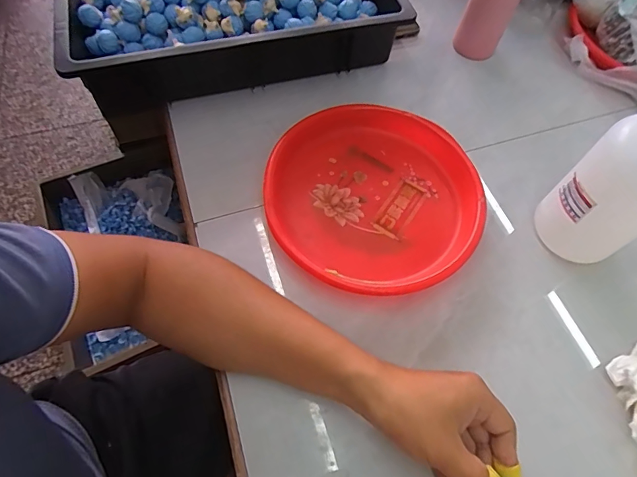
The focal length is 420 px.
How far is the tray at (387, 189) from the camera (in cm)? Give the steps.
Opposite edges: (263, 200), (485, 200)
Real size: about 26.5 cm
Apparent size = 485 - 263 = 222 px
Distance from the camera = focal length * real size / apparent size = 420 * 26.5 / 222 = 50.1 cm
